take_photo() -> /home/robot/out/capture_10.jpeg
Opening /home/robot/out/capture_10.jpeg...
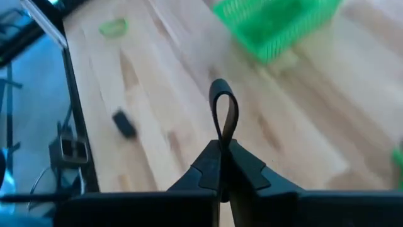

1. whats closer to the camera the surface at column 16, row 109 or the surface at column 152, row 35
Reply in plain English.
The nearer to the camera, of the surface at column 16, row 109 and the surface at column 152, row 35, is the surface at column 152, row 35.
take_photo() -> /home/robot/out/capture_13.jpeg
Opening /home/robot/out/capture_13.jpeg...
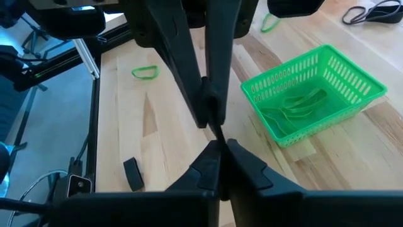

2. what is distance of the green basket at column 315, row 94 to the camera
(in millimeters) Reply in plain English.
The camera sees the green basket at column 315, row 94 at a depth of 326mm.
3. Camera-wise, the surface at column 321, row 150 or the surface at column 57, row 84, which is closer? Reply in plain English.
In the comparison between the surface at column 321, row 150 and the surface at column 57, row 84, the closer to the camera is the surface at column 321, row 150.
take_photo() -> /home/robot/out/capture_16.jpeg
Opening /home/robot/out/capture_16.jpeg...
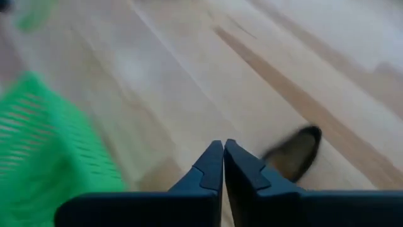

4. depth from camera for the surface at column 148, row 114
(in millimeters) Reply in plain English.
From where the picture was taken, the surface at column 148, row 114 is about 180mm away.
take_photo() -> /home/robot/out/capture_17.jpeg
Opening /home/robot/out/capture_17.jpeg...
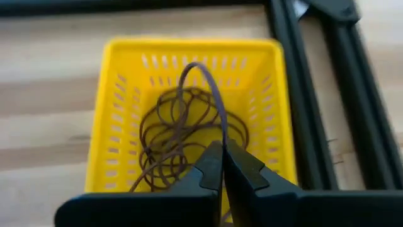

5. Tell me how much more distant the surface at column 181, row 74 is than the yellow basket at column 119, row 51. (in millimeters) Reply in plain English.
The depth of the surface at column 181, row 74 minus the depth of the yellow basket at column 119, row 51 comes out to 26mm.
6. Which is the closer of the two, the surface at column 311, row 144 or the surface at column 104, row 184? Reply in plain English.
Checking the surface at column 311, row 144 against the surface at column 104, row 184, the one with less depth is the surface at column 104, row 184.
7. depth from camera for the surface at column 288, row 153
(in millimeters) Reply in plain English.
The surface at column 288, row 153 lies at roughly 120mm from the camera.
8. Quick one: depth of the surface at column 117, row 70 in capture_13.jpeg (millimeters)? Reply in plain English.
The range from the camera to the surface at column 117, row 70 in capture_13.jpeg is 535mm.
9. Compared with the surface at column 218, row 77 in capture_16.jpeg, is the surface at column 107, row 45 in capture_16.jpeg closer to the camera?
no
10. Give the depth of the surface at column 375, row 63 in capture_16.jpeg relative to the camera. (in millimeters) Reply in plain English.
The surface at column 375, row 63 in capture_16.jpeg sits 148mm from the camera.
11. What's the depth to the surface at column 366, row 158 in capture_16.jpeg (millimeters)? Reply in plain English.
The picture puts the surface at column 366, row 158 in capture_16.jpeg at a depth of 133mm.
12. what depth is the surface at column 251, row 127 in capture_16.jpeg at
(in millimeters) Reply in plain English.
In camera coordinates, the surface at column 251, row 127 in capture_16.jpeg has a depth of 156mm.
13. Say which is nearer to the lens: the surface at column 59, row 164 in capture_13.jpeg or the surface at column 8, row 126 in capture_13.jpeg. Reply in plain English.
Of the surface at column 59, row 164 in capture_13.jpeg and the surface at column 8, row 126 in capture_13.jpeg, nearest the camera position is the surface at column 59, row 164 in capture_13.jpeg.
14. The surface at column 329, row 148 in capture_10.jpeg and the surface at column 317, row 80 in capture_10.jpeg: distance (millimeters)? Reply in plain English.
The surface at column 329, row 148 in capture_10.jpeg and the surface at column 317, row 80 in capture_10.jpeg sit about 91mm from each other.
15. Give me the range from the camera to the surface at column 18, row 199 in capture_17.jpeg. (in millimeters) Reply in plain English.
The camera's distance to the surface at column 18, row 199 in capture_17.jpeg comes out to 159mm.
